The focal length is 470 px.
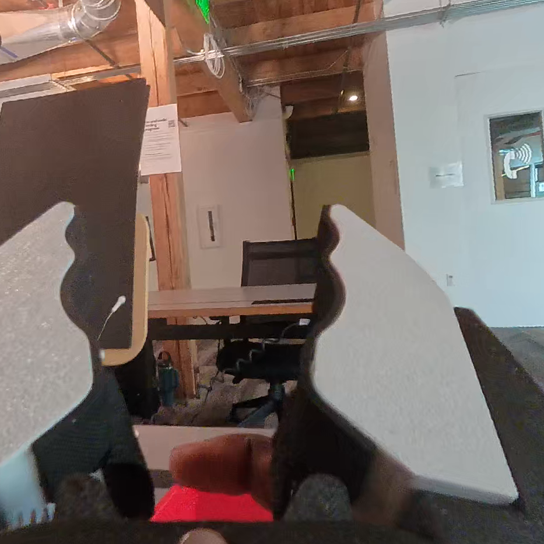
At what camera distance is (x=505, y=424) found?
7.7cm

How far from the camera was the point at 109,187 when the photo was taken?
691mm

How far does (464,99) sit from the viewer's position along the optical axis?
462.5 centimetres

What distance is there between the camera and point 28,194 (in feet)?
2.329

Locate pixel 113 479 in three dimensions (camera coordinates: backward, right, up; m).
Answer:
(-0.391, -0.137, -0.170)

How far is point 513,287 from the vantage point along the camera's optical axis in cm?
474.3

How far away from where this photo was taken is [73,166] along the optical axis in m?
0.708

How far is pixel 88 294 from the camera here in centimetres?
65.7

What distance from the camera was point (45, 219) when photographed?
0.352ft

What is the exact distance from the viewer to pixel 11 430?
6.4 cm
